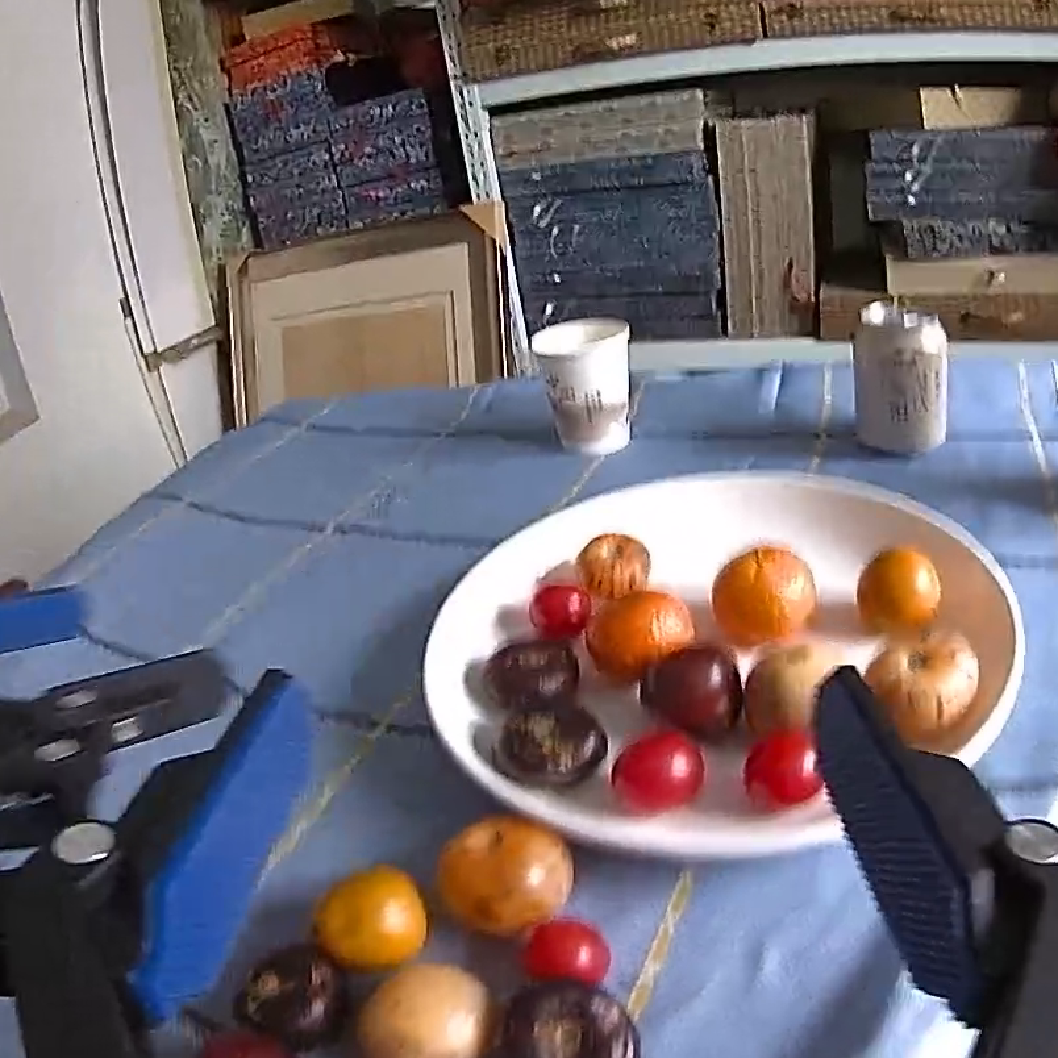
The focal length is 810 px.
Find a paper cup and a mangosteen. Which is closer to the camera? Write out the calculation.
Paper cup: at (582, 383), depth ≈ 57.9 cm
Mangosteen: at (566, 1037), depth ≈ 18.8 cm
Depths: 18.8 < 57.9
Closer to the camera: mangosteen
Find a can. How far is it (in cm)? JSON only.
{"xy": [899, 375], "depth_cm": 49.0}
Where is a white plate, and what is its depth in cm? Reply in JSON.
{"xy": [824, 520], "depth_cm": 41.8}
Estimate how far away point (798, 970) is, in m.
0.216
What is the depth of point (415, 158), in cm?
154.2
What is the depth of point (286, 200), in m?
1.674
